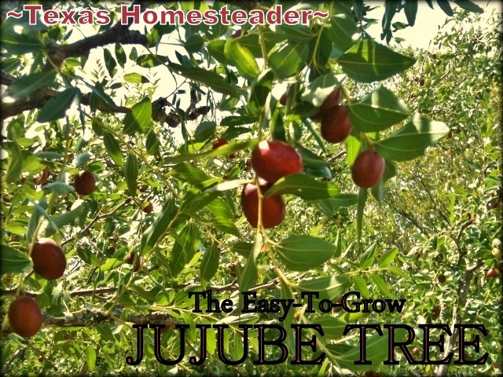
For a two-finger grasp, how wide is the green leaf located at [372, 61] (m)? Format: JSON
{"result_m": 0.024}
is the ripening fruit located at [275, 160] over 0.012 meters wide
Format: JSON
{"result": true}
What length does the green leaf located at [372, 61] have (m)? Format: JSON
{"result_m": 0.044}
